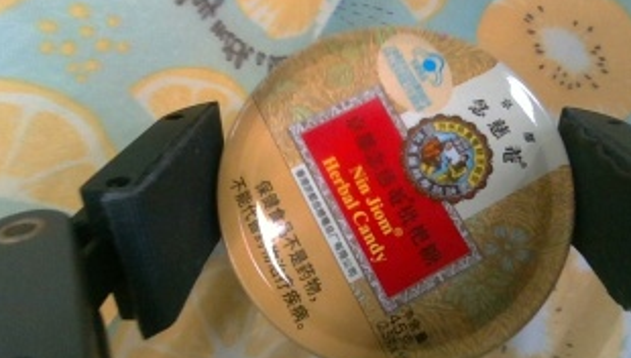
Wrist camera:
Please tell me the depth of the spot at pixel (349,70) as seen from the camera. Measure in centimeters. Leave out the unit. 8.4
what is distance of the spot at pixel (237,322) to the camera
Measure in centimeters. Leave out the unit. 10.4
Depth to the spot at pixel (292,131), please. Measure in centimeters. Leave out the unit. 8.3
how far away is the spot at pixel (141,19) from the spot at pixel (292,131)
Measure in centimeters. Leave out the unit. 7.5
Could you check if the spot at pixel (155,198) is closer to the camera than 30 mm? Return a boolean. False
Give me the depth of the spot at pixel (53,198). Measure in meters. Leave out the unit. 0.116
